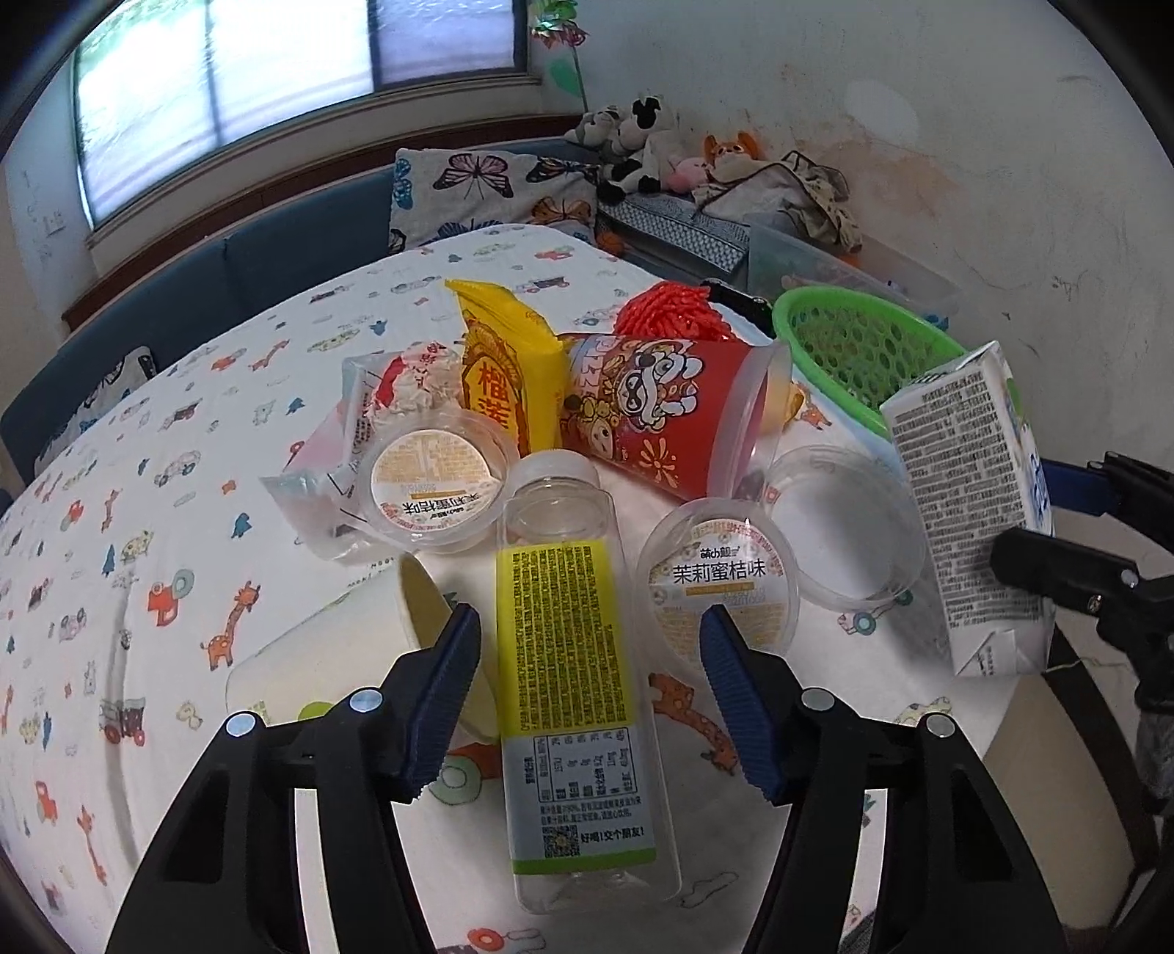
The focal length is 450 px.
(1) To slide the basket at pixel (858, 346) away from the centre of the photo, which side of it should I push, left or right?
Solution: left
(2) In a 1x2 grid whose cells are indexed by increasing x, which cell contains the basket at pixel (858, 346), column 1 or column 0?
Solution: column 1
